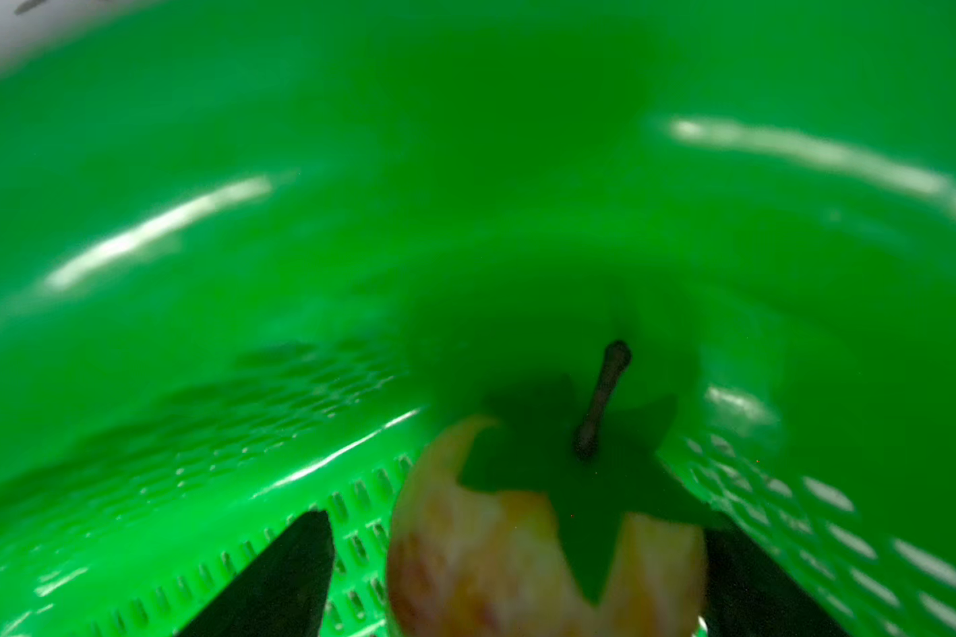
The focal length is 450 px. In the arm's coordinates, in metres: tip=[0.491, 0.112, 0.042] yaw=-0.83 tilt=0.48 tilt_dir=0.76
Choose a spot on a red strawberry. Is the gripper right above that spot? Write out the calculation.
Red strawberry: at (522, 585)
Where the gripper would land: (510, 537)
Error right in the picture ≈ 0.002 m
Error up in the picture ≈ 0.006 m, after correcting for the viewing angle (in raw pixels, the point is below the landing spot)
Picture right, in the arm's axes = (cos(yaw), sin(yaw)) = (cos(-0.83), sin(-0.83)) = (0.675, -0.738)
Picture up, in the arm's axes = (-sin(yaw), cos(yaw)) = (0.738, 0.675)
Move = error right × picture right + error up × picture up = 0.002 × (0.675, -0.738) + 0.006 × (0.738, 0.675) = (0.006, 0.003) m
Target = tip + move = (0.491, 0.112) + (0.006, 0.003) = (0.497, 0.115) m
Distance to move = √(0.006² + 0.003²) = 0.007 m
Lined up (within 0.02 m)? 0.007 < 0.02, so yes
